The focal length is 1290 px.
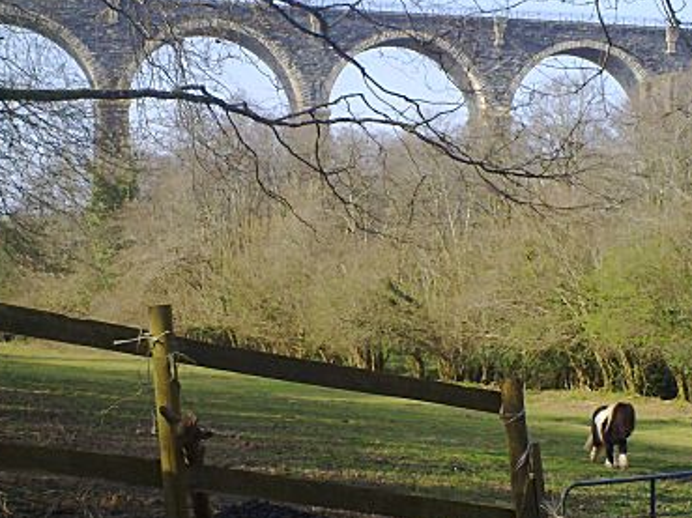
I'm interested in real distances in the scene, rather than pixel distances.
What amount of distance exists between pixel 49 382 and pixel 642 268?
14492 millimetres

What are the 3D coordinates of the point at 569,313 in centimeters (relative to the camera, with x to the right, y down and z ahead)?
(559, 136, 3258)

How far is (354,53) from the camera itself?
26.5ft

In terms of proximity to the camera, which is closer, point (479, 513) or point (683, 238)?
point (479, 513)

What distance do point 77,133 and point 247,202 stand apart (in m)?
11.9

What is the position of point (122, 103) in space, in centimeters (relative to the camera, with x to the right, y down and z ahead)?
(-184, -128, 1058)

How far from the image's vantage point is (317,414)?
73.5 feet

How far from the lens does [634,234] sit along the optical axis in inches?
1195

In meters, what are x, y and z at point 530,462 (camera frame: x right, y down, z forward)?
(0.76, 0.84, 5.34)

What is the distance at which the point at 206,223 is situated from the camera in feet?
86.3

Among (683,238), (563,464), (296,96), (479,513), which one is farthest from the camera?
(683,238)

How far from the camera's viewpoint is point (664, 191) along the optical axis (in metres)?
29.6

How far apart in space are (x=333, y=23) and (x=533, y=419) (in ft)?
57.9

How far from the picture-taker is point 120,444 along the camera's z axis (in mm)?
13869

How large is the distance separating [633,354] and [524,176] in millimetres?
26116

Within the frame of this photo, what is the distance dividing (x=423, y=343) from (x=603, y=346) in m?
4.48

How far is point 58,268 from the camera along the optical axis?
12.4 m

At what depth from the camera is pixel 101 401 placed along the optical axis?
62.2ft

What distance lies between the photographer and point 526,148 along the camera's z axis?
8.85 meters

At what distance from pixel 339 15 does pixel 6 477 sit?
3.80m

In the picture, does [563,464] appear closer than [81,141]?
No

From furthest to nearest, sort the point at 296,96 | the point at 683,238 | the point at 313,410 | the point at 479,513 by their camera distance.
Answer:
the point at 683,238 > the point at 313,410 > the point at 296,96 > the point at 479,513

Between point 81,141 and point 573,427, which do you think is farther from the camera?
point 573,427
